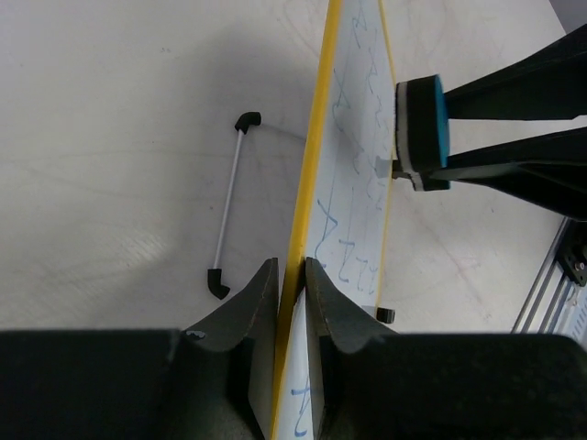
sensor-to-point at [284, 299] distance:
5 inches
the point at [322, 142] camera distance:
6 inches
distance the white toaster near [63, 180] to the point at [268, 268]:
no white toaster in view
